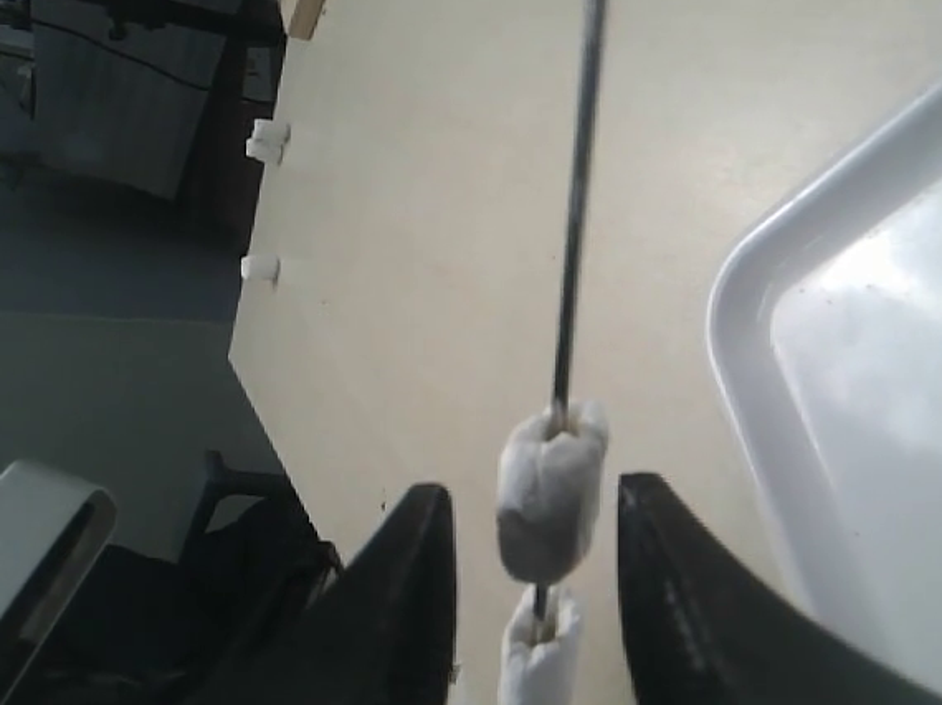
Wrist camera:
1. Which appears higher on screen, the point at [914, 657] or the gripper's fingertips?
In the picture, the gripper's fingertips appear higher than the point at [914, 657].
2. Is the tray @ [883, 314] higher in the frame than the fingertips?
Yes.
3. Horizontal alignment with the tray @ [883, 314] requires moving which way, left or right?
Right, that's it.
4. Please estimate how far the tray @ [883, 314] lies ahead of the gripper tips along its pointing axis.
Around 9.2 cm forward.
